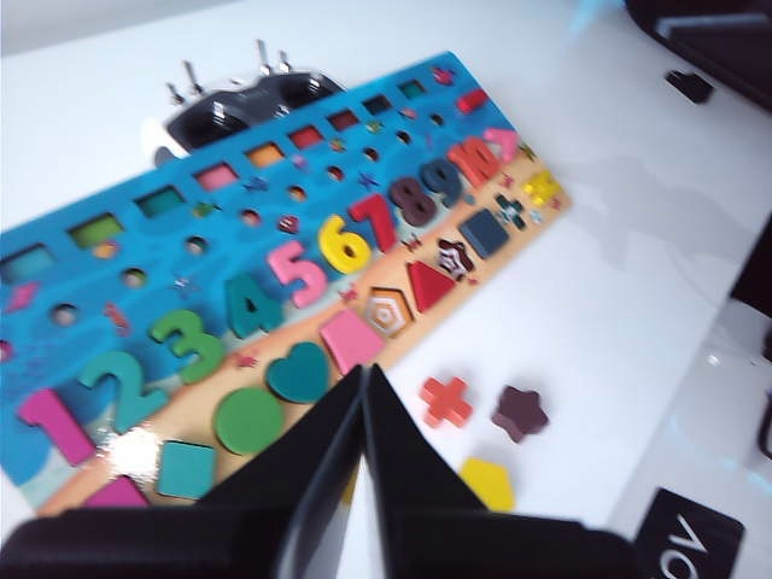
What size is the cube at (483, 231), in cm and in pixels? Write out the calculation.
Actual size ≈ 3.5 cm
Edges: (472, 216), (497, 250)
Size in pixels = sqrt((497 - 472)^2 + (250 - 216)^2) = 42 px
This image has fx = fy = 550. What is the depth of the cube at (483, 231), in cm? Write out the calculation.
Distance = focal length * actual size / size in pixels = 550 * 3.5 / 42 = 45.8 cm
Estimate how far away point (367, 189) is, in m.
0.43
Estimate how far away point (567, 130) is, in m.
0.58
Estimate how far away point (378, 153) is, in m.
0.44
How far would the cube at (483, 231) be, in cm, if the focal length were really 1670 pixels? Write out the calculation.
Distance = focal length * actual size / size in pixels = 1670 * 3.5 / 42 = 139.2 cm
